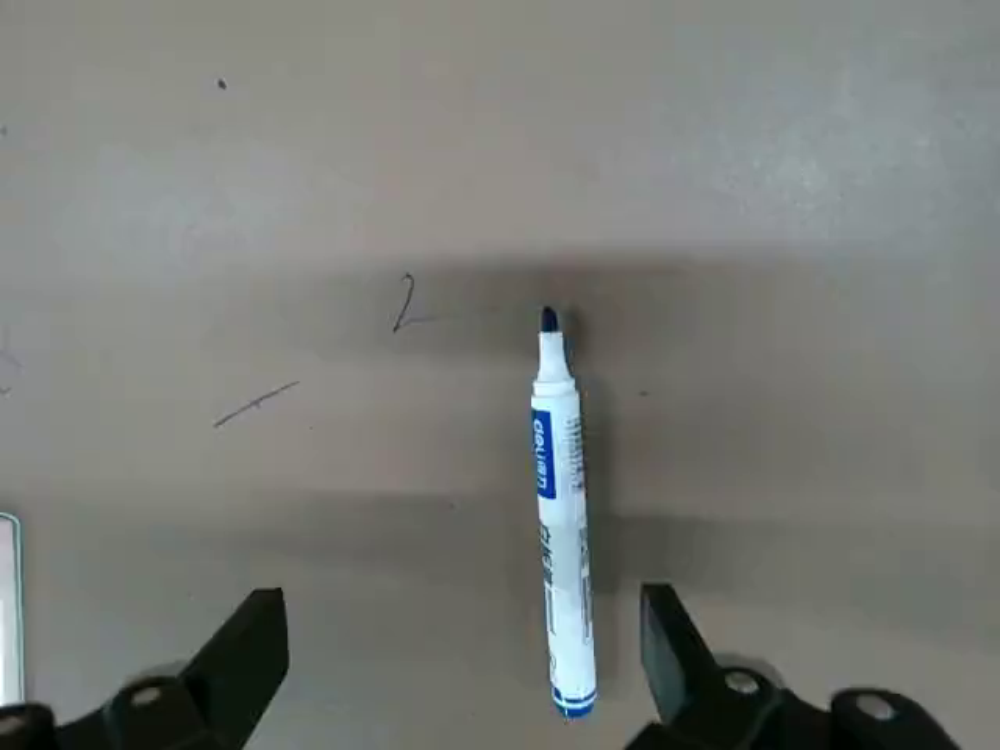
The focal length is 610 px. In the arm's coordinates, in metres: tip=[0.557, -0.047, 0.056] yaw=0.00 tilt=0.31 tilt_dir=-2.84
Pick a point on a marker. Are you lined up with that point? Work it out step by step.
Marker: pixel (563, 547)
Where the gripper would land: (522, 508)
Error right in the image ≈ 0.019 m
Error up in the image ≈ 0.001 m
Image right, in the arm's axes = (cos(yaw), sin(yaw)) = (cos(0.00), sin(0.00)) = (1.000, 0.000)
Image up, in the arm's axes = (-sin(yaw), cos(yaw)) = (0.000, 1.000)
Move = error right · image right + error up · image up = 0.019 · (1.000, 0.000) + 0.001 · (0.000, 1.000) = (0.019, 0.001) m
Target = tip + move = (0.557, -0.047) + (0.019, 0.001) = (0.576, -0.046) m
Distance to move = √(0.019² + 0.001²) = 0.019 m
Lined up (within 0.02 m)? 0.019 < 0.02, so yes
